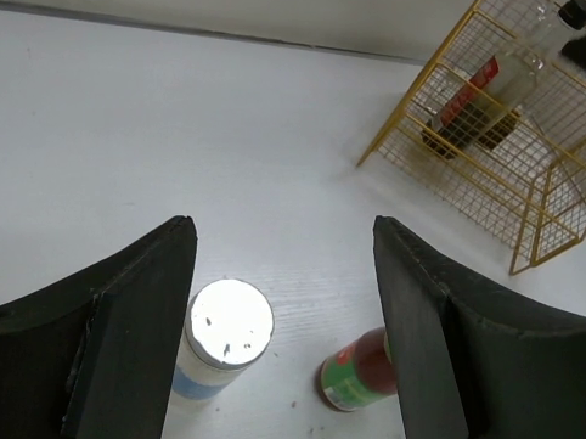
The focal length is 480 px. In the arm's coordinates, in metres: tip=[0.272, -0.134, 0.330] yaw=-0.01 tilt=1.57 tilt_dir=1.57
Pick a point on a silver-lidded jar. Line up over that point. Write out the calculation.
Silver-lidded jar: at (230, 321)
Going straight down, the gripper lands at: (155, 426)
Gap right in the image ≈ 0.022 m
Gap up in the image ≈ 0.035 m
Image right, in the arm's axes = (cos(yaw), sin(yaw)) = (cos(-0.01), sin(-0.01)) = (1.000, -0.010)
Image up, in the arm's axes = (-sin(yaw), cos(yaw)) = (0.010, 1.000)
Move = gap right × image right + gap up × image up = 0.022 × (1.000, -0.010) + 0.035 × (0.010, 1.000) = (0.022, 0.035) m
Goal = tip + move = (0.272, -0.134) + (0.022, 0.035) = (0.294, -0.099) m
Distance to move = √(0.022² + 0.035²) = 0.041 m
Lined up to begin with (within 0.02 m)? 0.041 ≥ 0.02, so no
